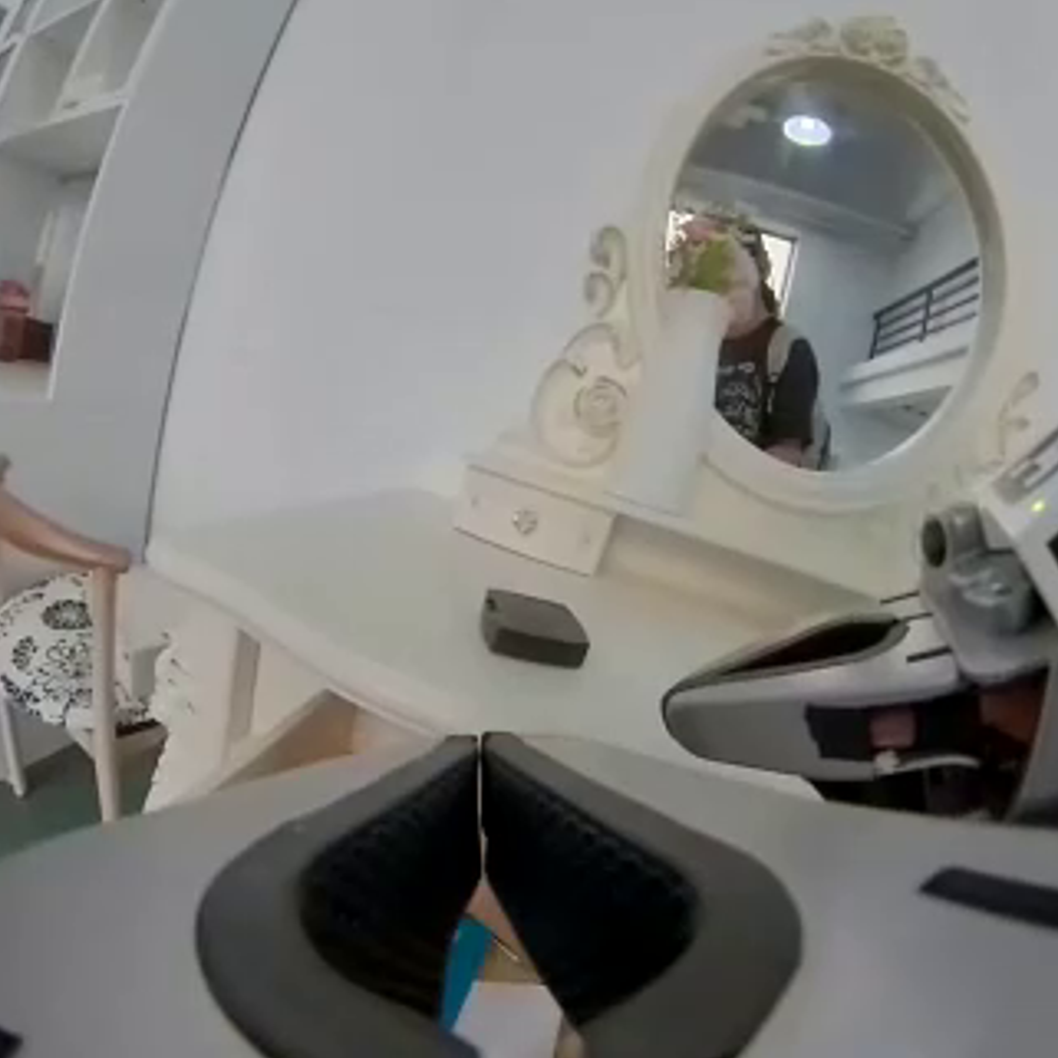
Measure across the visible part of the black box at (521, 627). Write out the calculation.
True size ≈ 7.0 cm
Endpoints: (482, 617), (587, 644)
Apparent size = √((587 - 482)² + (644 - 617)²) = 108 px
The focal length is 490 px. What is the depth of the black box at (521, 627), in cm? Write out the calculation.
Distance = focal length × true size / apparent size = 490 × 7.0 / 108 = 31.8 cm
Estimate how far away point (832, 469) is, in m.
0.552
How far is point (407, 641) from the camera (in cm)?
29.3
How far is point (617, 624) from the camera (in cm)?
41.1
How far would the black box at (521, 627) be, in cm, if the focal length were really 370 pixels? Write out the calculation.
Distance = focal length × true size / apparent size = 370 × 7.0 / 108 = 24.0 cm
